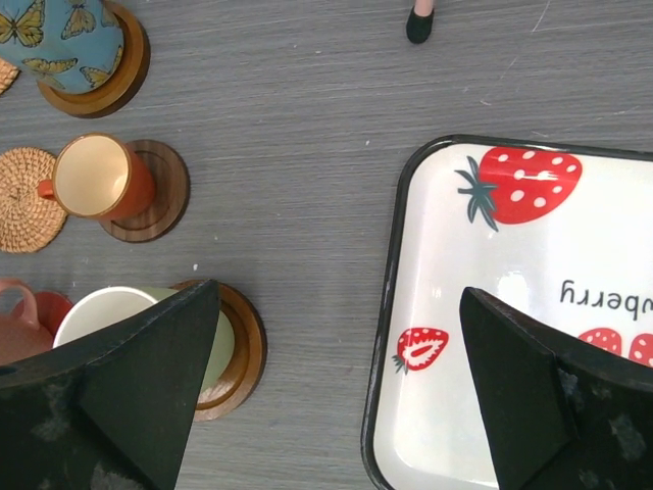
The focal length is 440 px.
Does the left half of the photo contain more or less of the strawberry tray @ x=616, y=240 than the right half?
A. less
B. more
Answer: A
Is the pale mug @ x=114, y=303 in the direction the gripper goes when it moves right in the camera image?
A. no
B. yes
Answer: A
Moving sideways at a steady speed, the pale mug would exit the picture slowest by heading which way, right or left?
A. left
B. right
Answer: B
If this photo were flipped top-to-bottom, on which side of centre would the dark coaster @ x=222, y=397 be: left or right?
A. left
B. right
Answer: A
